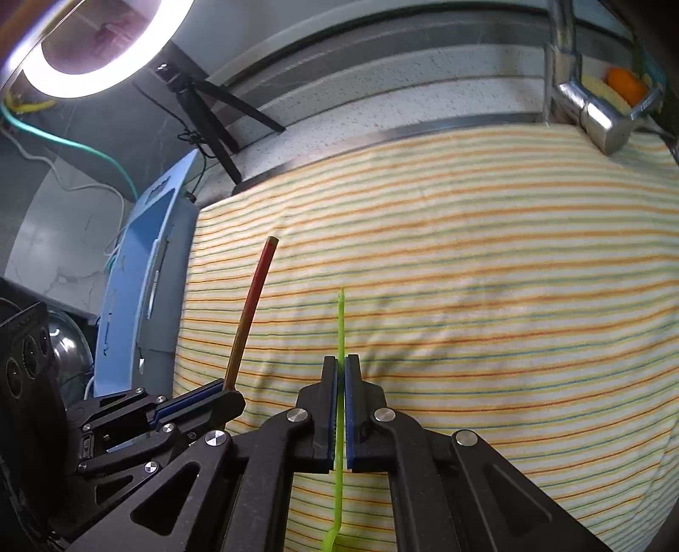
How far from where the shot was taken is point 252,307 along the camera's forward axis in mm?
143

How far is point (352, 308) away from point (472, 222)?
89 millimetres

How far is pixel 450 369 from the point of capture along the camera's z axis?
0.12m

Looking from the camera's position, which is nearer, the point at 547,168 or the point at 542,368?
the point at 542,368

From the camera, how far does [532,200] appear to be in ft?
0.40

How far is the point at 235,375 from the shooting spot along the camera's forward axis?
141 mm

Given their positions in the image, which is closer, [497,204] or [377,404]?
[377,404]

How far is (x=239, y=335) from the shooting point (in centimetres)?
14.1

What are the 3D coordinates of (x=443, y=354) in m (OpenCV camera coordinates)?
(0.052, 0.030, 0.124)

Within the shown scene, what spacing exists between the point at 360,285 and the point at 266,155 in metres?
0.28

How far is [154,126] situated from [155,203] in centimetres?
18.6

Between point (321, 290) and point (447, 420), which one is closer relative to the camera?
point (447, 420)

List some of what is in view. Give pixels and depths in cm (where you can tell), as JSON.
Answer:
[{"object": "striped cloth", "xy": [467, 275], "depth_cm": 13.0}, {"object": "green utensil", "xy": [339, 323]}]

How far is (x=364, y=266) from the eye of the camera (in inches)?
6.29

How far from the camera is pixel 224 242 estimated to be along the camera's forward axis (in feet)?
0.76

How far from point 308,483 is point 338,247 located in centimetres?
15.4

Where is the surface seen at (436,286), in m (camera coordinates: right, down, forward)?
(0.052, -0.005, 0.136)

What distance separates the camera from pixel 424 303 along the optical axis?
137 millimetres
